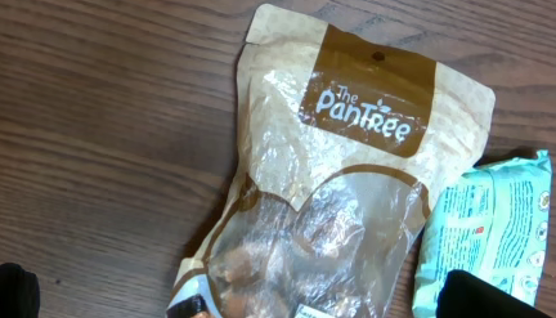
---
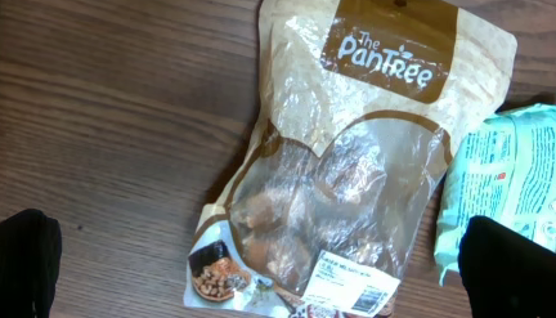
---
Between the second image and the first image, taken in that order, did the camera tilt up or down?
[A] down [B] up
B

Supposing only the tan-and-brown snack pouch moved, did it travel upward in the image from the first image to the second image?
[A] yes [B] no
A

